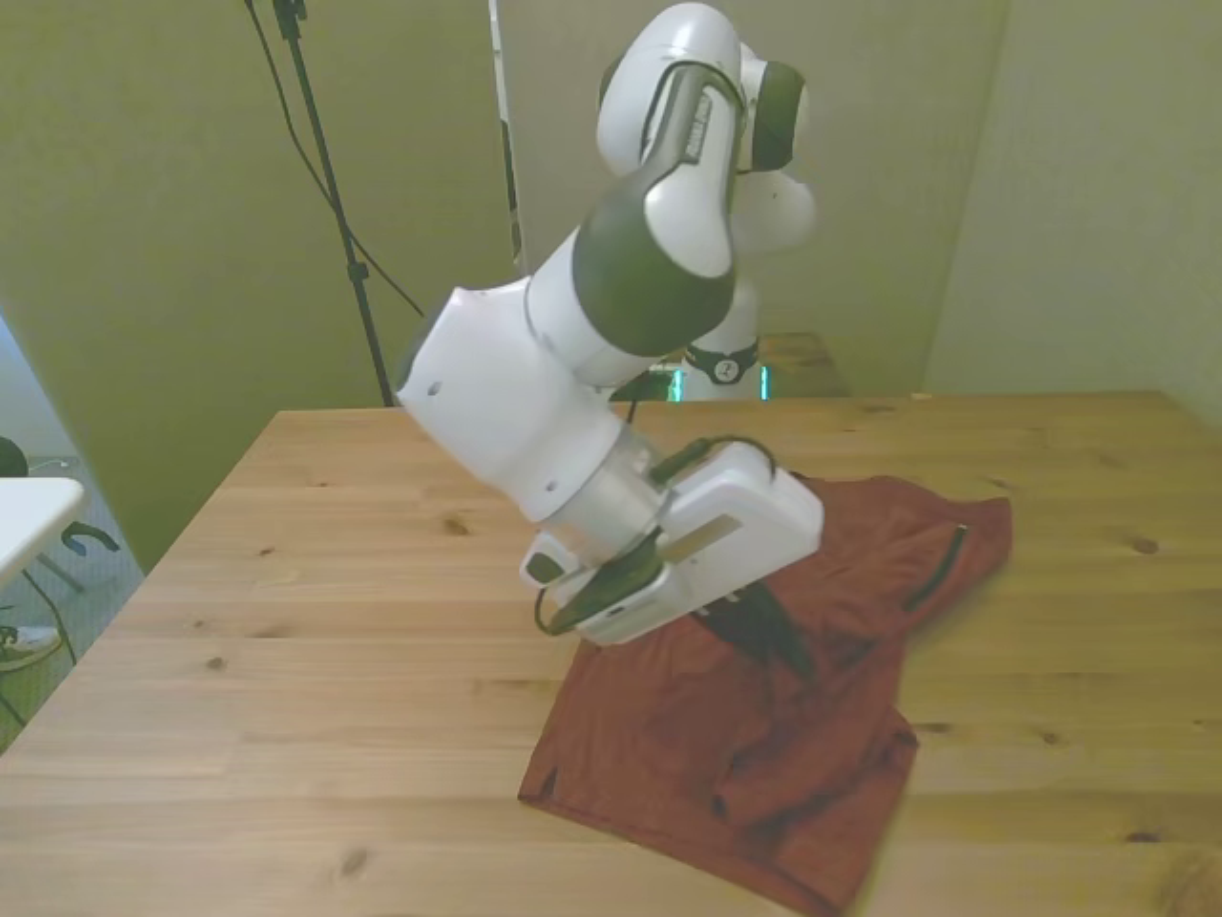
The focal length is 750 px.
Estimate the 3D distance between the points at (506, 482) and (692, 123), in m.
0.27
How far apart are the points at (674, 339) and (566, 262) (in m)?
0.08
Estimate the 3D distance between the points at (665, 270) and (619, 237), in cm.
3.1
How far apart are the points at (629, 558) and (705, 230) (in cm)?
20.1
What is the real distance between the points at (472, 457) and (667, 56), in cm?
37.7
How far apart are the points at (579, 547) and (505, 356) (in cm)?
12.5
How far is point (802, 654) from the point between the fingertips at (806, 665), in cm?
2.0
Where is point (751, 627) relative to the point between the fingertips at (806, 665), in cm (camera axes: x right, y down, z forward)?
-4.4, -3.3, -2.6
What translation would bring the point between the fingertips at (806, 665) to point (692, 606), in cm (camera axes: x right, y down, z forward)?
-8.5, -4.8, -3.2
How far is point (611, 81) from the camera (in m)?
0.57
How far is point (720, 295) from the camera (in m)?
0.43
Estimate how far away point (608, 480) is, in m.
0.44
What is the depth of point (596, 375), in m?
0.48
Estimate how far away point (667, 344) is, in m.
0.44
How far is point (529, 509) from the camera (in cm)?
46.1
